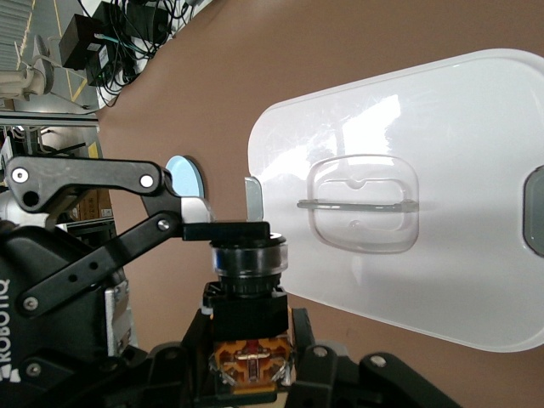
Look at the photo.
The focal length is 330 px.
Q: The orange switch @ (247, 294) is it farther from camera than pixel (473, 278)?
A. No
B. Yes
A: A. No
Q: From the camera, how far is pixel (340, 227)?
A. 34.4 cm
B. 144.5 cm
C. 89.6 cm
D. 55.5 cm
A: A. 34.4 cm
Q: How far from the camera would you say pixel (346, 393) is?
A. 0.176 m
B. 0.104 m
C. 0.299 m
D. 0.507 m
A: B. 0.104 m
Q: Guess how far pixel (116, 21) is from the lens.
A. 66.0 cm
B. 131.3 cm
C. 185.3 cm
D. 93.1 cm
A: D. 93.1 cm
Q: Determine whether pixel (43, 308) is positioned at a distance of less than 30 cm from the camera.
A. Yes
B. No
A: A. Yes
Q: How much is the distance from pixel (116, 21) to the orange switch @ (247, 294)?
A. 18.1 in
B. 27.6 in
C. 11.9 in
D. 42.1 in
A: D. 42.1 in
